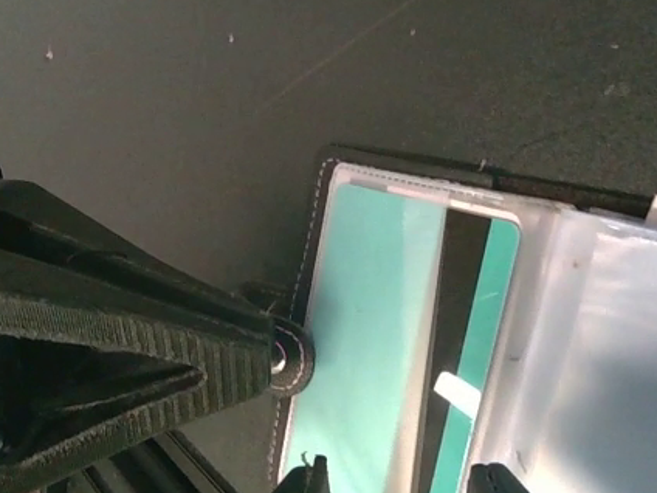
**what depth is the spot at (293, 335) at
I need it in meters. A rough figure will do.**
Maybe 0.16 meters.

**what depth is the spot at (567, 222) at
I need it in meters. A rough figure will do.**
Maybe 0.11 meters.

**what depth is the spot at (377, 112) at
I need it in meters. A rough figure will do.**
Maybe 0.16 meters.

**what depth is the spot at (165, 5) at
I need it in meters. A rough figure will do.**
Maybe 0.24 meters.

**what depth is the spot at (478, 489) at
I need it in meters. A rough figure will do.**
Maybe 0.08 meters.

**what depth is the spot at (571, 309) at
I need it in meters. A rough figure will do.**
Maybe 0.11 meters.

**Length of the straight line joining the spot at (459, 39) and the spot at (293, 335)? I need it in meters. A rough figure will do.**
Somewhere around 0.08 meters.

